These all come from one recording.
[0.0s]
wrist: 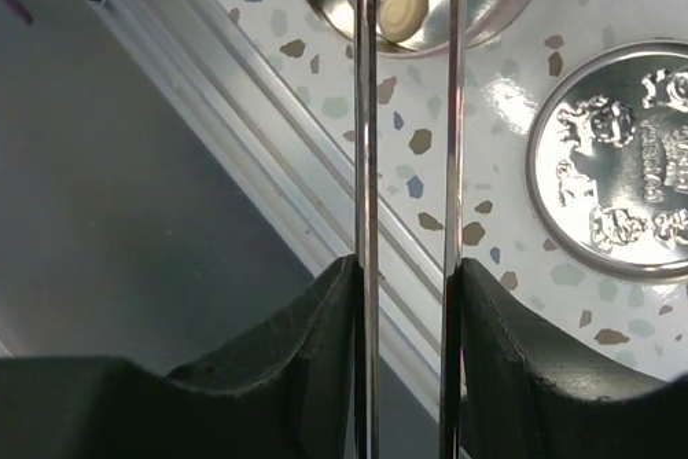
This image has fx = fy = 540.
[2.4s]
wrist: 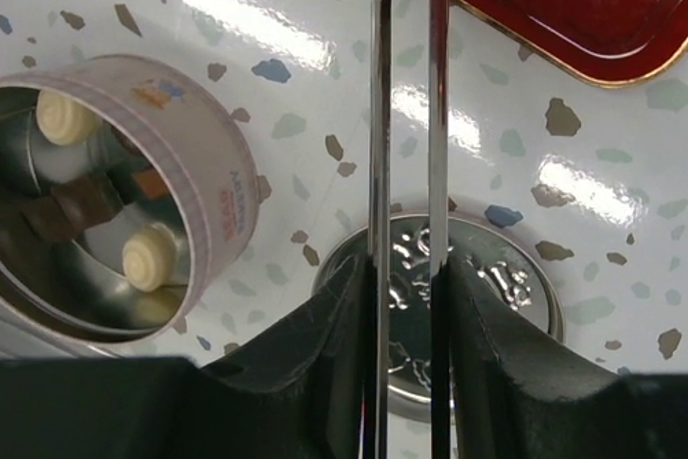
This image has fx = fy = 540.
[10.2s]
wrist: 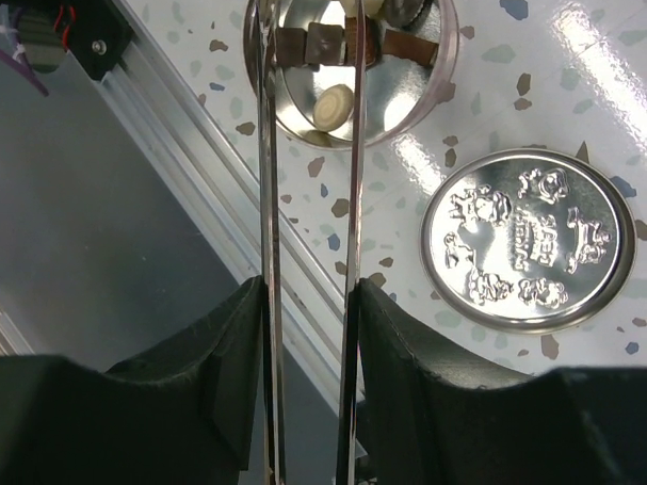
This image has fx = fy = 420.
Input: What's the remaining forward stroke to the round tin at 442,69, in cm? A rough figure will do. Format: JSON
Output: {"value_cm": 18}
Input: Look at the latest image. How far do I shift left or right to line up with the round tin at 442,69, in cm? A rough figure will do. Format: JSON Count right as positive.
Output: {"right_cm": 9}
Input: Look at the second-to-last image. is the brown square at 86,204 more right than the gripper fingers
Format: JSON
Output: {"value": false}
